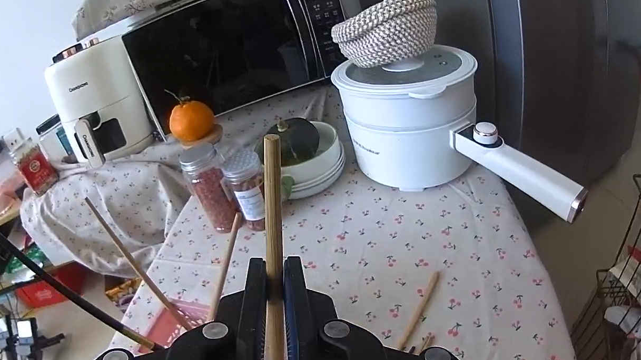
Q: Which is at less depth: the counter @ (x=433, y=236) or the mandarin @ (x=191, y=121)?
A: the counter
Q: To grasp the mandarin @ (x=191, y=121), what opening width is needed? (in cm)
A: 8.0 centimeters
Q: How do the woven basket @ (x=388, y=28) and the pink holder @ (x=169, y=322) compare, which is closer to the camera?
A: the pink holder
Q: Along the viewing direction, how far away is the air fryer @ (x=90, y=104)? (in cm)
A: 63.9 centimeters
Q: Which has the larger depth value, the loose wooden chopstick @ (x=420, y=307) or the white electric pot @ (x=412, y=125)?
A: the white electric pot
Q: At what distance from the camera does the white bowl @ (x=312, y=169) appear? (in cm)
A: 50.9 centimeters
